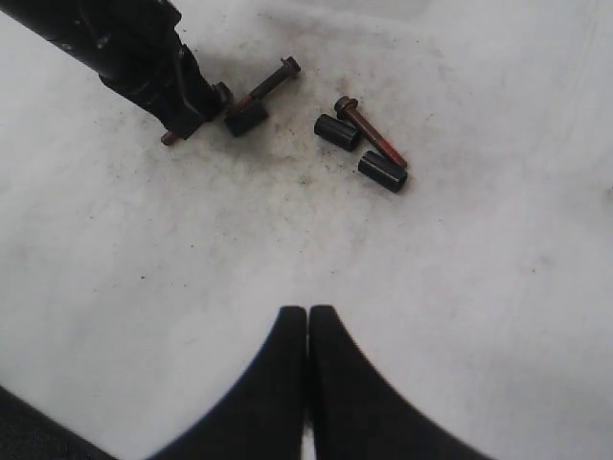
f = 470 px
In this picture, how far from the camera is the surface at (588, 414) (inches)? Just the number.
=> 11.0
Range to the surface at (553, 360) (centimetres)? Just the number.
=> 29.2
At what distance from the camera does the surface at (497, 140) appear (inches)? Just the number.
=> 13.5
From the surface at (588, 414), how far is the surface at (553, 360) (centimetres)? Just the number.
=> 3.4
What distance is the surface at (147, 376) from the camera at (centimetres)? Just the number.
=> 35.6
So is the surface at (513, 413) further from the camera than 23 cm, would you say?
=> Yes.
